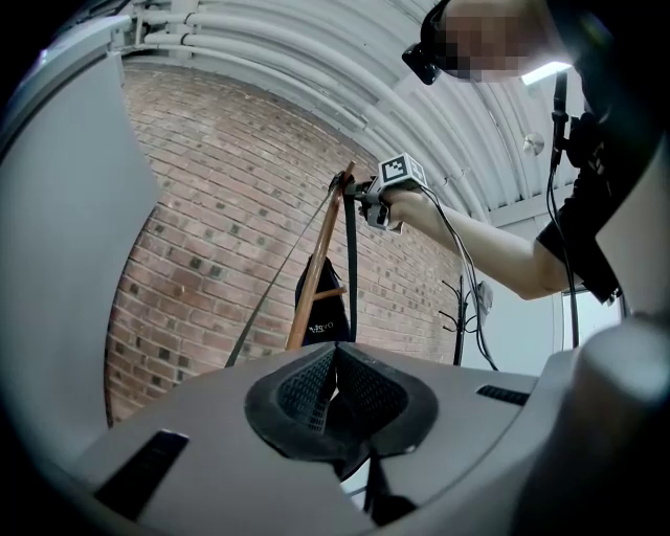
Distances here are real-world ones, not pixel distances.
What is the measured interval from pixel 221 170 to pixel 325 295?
69.5 cm

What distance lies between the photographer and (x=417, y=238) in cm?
117.8

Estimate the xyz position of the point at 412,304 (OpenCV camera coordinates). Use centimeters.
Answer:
(54.8, 25.3, 101.5)

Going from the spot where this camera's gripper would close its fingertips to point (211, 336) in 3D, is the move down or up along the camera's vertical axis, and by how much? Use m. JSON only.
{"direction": "down", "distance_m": 0.189}

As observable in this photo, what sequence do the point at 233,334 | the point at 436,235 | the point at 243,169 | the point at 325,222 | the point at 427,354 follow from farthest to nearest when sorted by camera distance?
1. the point at 427,354
2. the point at 243,169
3. the point at 233,334
4. the point at 325,222
5. the point at 436,235

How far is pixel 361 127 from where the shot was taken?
34.74 inches

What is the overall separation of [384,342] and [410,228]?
0.867m

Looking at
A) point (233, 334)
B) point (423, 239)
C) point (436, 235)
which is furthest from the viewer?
point (423, 239)

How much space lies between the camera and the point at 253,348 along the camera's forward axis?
0.515 metres

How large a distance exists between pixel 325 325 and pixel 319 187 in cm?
68.5

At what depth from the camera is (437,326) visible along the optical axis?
1159mm

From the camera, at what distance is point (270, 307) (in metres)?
0.575

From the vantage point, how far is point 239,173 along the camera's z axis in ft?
1.881

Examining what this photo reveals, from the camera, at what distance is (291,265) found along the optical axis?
64.6 cm

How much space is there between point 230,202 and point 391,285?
93.0cm

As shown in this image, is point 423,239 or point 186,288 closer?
point 186,288

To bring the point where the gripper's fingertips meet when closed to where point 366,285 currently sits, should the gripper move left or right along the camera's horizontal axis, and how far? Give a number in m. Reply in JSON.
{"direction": "right", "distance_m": 0.168}

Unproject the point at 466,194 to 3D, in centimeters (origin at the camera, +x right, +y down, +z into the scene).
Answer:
(116.9, -65.1, 107.9)

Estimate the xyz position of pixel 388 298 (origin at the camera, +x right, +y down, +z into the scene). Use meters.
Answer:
(0.327, 0.186, 0.902)

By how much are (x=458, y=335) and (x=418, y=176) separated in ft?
3.509

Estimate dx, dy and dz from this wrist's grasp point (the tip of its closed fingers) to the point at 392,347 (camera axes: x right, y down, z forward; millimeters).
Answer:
(341, 425, 751)

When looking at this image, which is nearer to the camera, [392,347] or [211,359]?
[211,359]

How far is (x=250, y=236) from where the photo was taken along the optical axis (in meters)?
0.575

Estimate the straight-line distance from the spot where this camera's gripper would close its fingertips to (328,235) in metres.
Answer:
0.322

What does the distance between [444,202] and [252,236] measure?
157.5 cm

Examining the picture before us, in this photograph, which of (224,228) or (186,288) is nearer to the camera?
(186,288)

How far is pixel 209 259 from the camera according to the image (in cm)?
48.6
